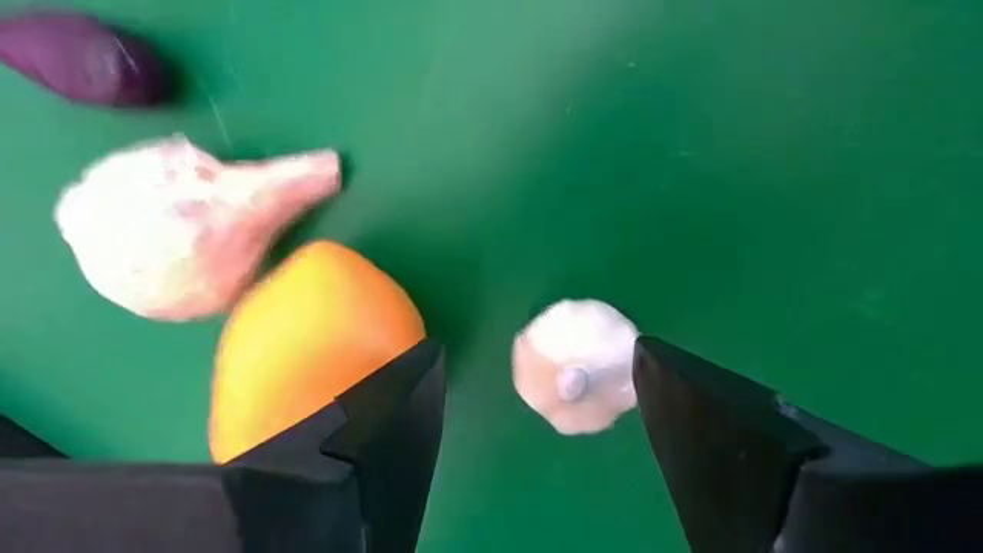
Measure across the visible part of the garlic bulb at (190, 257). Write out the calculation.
True size ≈ 4.6 cm
Edges: (184, 319), (202, 151)
Size in pixels = sqrt((202 - 184)^2 + (319 - 151)^2) = 169 px
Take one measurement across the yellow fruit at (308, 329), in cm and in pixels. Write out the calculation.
True size ≈ 4.9 cm
Edges: (213, 394), (387, 276)
Size in pixels = sqrt((387 - 213)^2 + (394 - 276)^2) = 210 px
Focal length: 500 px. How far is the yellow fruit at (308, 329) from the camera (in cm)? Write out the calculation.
Distance = focal length * true size / size in pixels = 500 * 4.9 / 210 = 11.7 cm
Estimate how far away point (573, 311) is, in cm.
12.4
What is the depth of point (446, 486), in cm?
17.2
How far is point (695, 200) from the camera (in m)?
0.132
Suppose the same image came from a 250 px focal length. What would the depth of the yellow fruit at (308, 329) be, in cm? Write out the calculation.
Distance = focal length * true size / size in pixels = 250 * 4.9 / 210 = 5.8 cm
